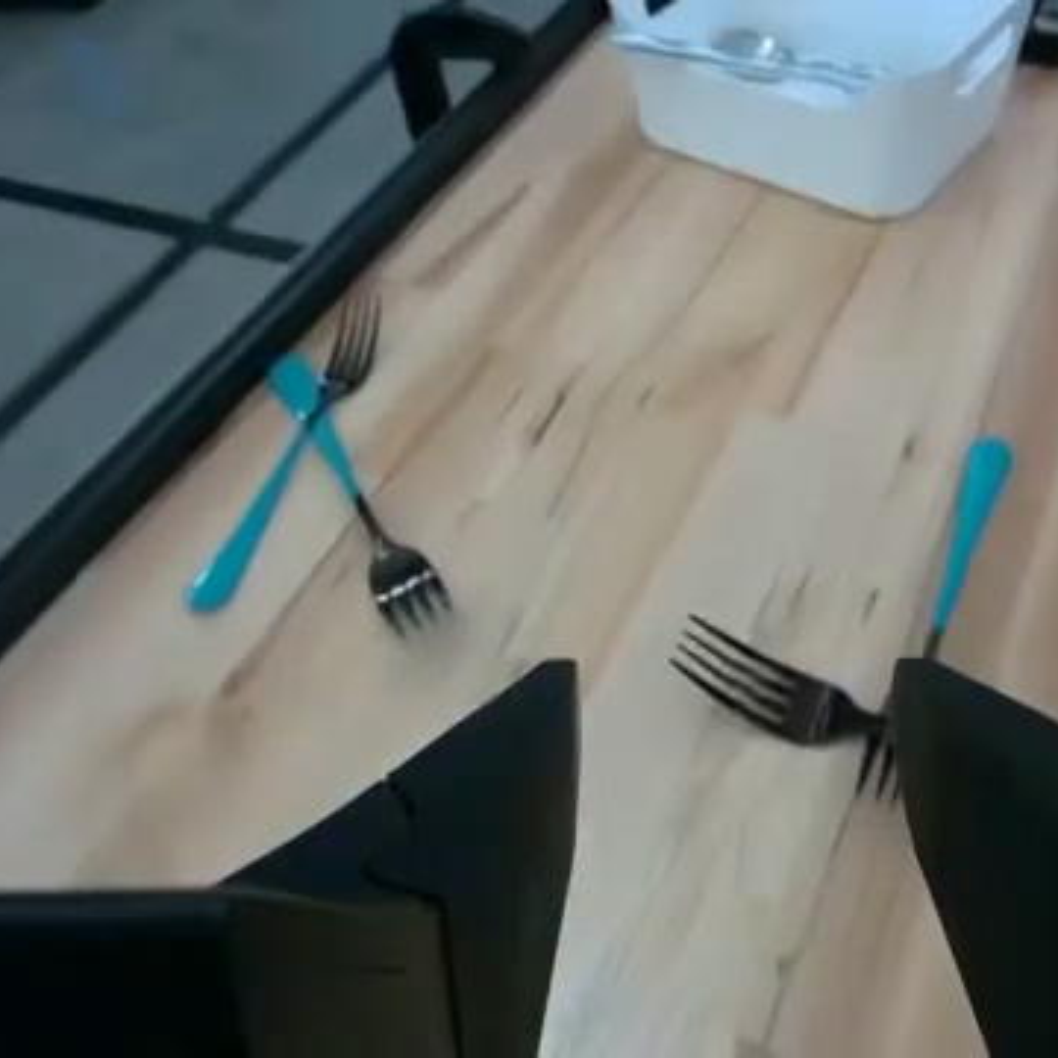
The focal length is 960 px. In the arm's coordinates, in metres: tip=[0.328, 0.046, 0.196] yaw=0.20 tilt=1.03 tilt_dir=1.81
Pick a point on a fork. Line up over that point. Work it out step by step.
Fork: at (357, 339)
Going straight down, the gripper lands: below the picture
Error right in the picture ≈ -0.170 m
Error up in the picture ≈ 0.321 m
Picture right, in the arm's axes = (cos(yaw), sin(yaw)) = (cos(0.20), sin(0.20)) = (0.980, 0.199)
Picture up, in the arm's axes = (-sin(yaw), cos(yaw)) = (-0.199, 0.980)
Move = error right × picture right + error up × picture up = -0.170 × (0.980, 0.199) + 0.321 × (-0.199, 0.980) = (-0.230, 0.281) m
Target = tip + move = (0.328, 0.046) + (-0.230, 0.281) = (0.098, 0.327) m
Length of the move = √((-0.230)² + 0.281²) = 0.363 m
Lined up before moving (within 0.02 m)? 0.363 ≥ 0.02, so no
